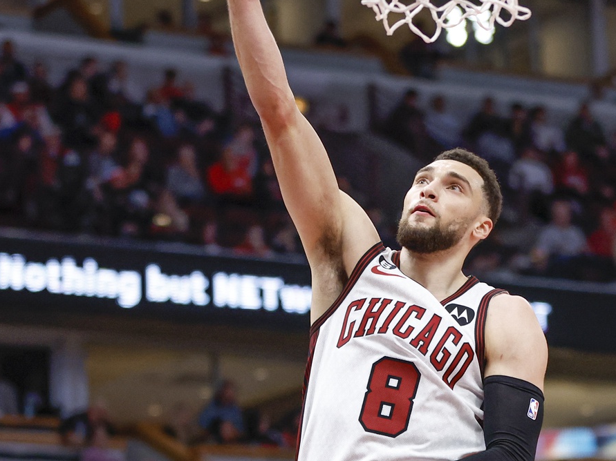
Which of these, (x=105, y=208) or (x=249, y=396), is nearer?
(x=105, y=208)

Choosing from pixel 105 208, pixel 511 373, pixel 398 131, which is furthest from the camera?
pixel 398 131

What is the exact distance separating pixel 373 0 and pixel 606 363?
697 inches

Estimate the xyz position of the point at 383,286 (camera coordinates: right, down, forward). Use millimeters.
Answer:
(198, 146, 4714)

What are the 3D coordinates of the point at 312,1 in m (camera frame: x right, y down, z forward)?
(0.06, -3.16, 24.85)

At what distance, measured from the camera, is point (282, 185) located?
4.85 metres

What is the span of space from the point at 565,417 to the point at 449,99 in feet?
16.1

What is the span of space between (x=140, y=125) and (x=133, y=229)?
1.78 metres

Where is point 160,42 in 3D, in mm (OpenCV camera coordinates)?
(-1807, -2307, 22294)

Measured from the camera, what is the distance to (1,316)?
61.8 ft

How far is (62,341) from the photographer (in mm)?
20557

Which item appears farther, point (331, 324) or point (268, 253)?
point (268, 253)

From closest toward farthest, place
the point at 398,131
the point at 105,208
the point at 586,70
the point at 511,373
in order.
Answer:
the point at 511,373, the point at 105,208, the point at 398,131, the point at 586,70

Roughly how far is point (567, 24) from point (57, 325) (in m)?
10.4

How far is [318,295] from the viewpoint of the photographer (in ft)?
15.9

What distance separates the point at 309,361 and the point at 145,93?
52.3ft

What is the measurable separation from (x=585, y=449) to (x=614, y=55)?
6.44 meters

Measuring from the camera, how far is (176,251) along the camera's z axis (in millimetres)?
17813

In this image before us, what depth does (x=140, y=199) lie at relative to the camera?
58.7ft

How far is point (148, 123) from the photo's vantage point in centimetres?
1924

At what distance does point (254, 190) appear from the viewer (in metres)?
19.0

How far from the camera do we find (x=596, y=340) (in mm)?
19418
